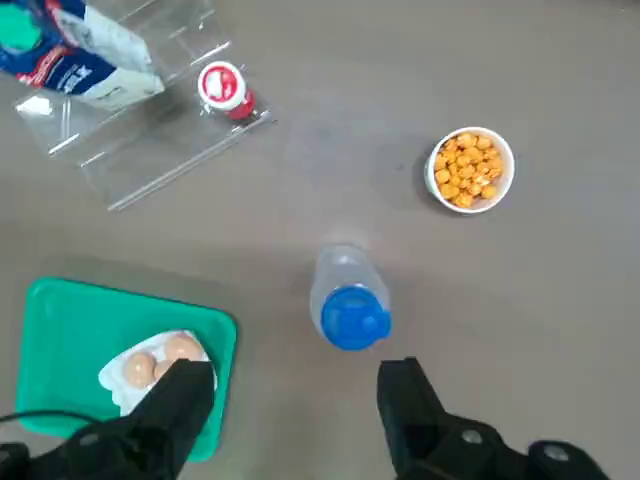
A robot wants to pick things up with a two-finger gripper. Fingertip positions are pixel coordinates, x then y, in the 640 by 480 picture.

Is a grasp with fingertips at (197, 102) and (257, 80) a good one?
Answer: Yes

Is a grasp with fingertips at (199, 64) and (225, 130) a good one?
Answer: Yes

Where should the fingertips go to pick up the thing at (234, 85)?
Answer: [[208, 113], [247, 69]]

